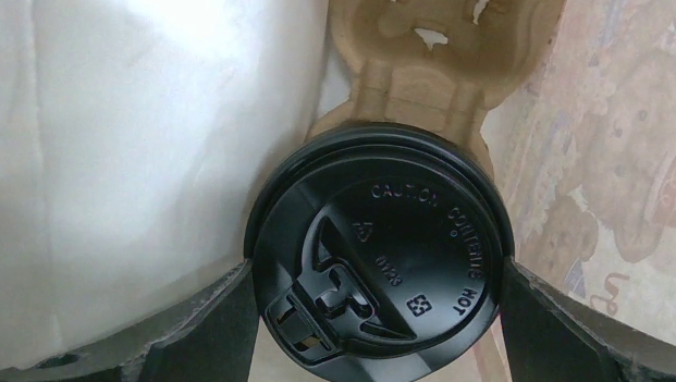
From the camera's viewpoint, the farther of the spot at pixel (619, 332) and the spot at pixel (430, 57) is the spot at pixel (430, 57).
From the camera's viewpoint, the farther of the spot at pixel (384, 134) and the spot at pixel (345, 114) is the spot at pixel (345, 114).
The vector from the lidded cup at (383, 244) to the spot at pixel (619, 332) has a length of 3 inches.
Along the camera's viewing axis, the lidded cup at (383, 244) is 5 inches out.
